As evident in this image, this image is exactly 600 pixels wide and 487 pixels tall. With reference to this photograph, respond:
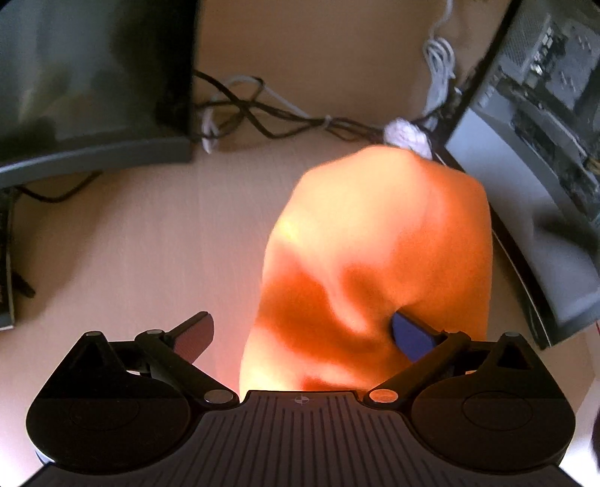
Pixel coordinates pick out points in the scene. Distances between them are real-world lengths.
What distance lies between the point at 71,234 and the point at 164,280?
11.4 cm

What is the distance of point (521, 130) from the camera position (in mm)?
347

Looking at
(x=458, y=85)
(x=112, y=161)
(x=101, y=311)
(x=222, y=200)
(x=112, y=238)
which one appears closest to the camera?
(x=112, y=161)

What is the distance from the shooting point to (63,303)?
6.50 inches

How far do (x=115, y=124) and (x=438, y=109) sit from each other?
45.6cm

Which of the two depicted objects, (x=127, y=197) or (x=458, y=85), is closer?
(x=127, y=197)

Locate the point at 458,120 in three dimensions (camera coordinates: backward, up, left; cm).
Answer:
(-35.0, 20.1, -24.8)

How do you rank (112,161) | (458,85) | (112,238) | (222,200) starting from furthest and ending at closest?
(458,85) > (222,200) > (112,238) > (112,161)

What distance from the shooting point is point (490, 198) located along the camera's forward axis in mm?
325

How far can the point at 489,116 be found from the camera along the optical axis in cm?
33.9

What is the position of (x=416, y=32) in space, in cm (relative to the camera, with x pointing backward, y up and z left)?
(-28.7, 31.5, -17.0)

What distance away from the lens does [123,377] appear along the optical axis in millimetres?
59

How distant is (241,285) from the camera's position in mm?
218

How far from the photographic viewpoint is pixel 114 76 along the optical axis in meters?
0.108

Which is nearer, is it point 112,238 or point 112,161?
point 112,161

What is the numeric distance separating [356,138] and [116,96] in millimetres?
343

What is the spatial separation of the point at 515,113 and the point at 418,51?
20.9 centimetres

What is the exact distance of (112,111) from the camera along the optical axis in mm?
121

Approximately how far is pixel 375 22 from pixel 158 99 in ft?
1.044

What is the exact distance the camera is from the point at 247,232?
24.9 centimetres

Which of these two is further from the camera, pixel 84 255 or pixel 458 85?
pixel 458 85

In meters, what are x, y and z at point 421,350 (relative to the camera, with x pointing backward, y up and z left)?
(-0.100, -0.040, -0.049)

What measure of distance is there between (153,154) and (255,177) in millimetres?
153
